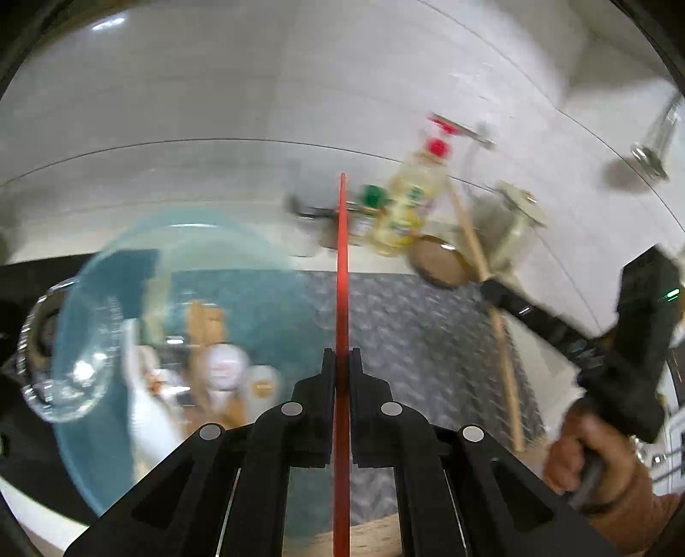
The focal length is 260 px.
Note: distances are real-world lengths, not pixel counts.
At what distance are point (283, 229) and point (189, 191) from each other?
0.182 meters

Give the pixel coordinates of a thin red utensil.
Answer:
(342,266)

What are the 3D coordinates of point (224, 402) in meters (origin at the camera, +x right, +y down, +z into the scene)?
(-0.122, 0.115, 0.236)

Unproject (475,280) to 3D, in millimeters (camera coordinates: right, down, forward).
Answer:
(263, -20, 477)

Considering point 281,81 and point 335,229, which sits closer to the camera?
point 281,81

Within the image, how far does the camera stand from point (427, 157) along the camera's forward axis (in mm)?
367

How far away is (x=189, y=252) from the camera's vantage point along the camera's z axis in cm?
36.4

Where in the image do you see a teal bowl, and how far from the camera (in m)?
(240, 295), 0.346 m

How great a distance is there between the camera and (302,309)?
1.199 feet

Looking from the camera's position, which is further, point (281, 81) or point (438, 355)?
point (438, 355)

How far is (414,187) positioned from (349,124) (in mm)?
144

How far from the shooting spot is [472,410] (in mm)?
339

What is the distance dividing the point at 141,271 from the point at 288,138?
0.300 meters

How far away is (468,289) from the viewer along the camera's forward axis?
0.495 metres

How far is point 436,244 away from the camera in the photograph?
52.9 cm

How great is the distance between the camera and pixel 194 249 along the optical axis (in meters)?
0.371

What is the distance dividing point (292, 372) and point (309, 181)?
0.268 meters

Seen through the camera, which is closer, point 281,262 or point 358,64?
point 358,64

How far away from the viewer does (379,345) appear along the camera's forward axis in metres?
0.367
